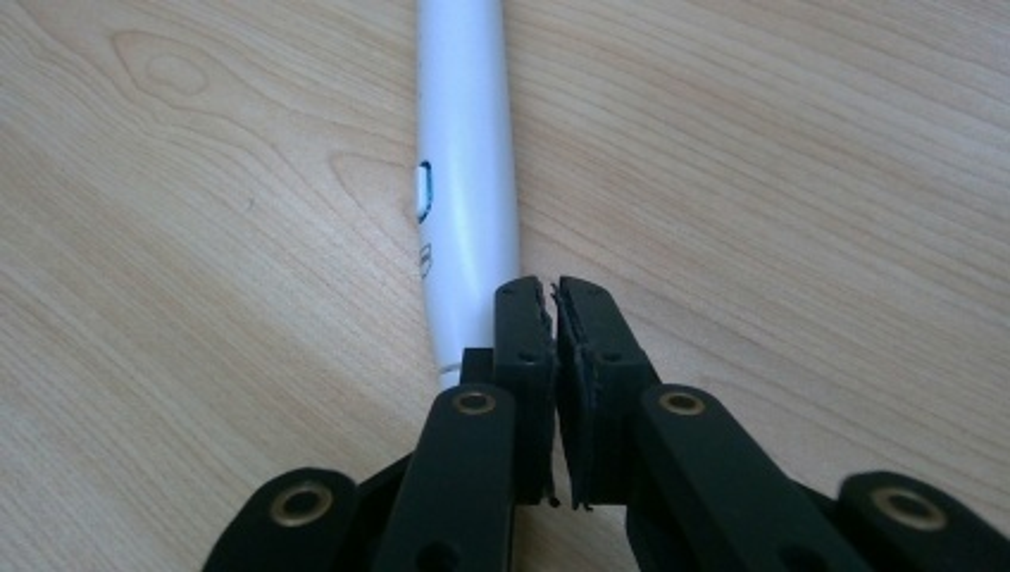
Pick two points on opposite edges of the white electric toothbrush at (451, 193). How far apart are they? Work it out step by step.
True size: about 2.5 cm
Edges: (416, 195), (514, 190)
Apparent size = sqrt((514 - 416)^2 + (195 - 190)^2) = 98 px
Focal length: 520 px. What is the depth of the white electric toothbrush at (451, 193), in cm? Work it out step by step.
Depth = focal length * true size / apparent size = 520 * 2.5 / 98 = 13.3 cm
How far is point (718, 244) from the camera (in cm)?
13.5
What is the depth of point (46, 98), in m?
0.167
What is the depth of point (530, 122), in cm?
15.2
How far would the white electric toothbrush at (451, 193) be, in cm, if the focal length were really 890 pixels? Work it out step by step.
Depth = focal length * true size / apparent size = 890 * 2.5 / 98 = 22.7 cm
